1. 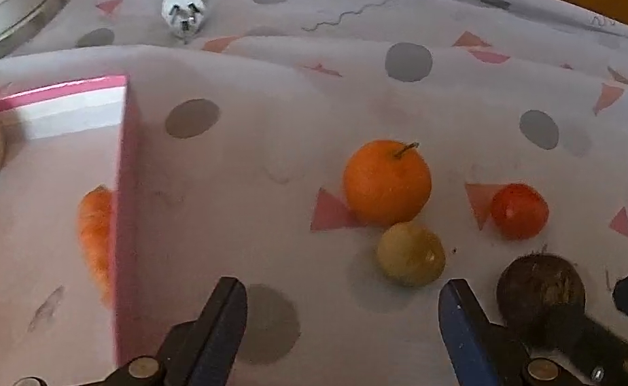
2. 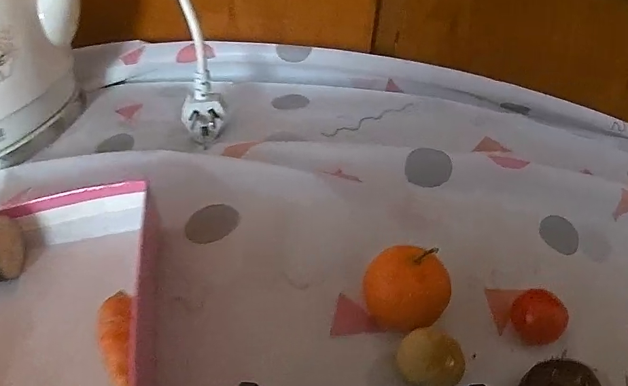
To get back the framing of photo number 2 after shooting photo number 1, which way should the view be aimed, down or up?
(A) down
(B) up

(B) up

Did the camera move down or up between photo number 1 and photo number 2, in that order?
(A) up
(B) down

(A) up

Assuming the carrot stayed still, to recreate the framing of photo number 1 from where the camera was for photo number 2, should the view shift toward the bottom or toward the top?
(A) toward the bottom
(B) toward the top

(A) toward the bottom

